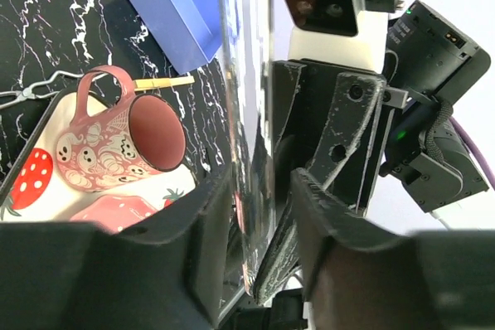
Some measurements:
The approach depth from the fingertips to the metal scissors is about 172 millimeters.
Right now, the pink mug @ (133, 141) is 201 millimeters from the gripper tips.
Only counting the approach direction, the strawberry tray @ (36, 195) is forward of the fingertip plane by 80 millimeters.
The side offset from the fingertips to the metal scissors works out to 257 millimeters to the left.
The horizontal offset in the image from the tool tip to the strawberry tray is 233 millimeters to the left.
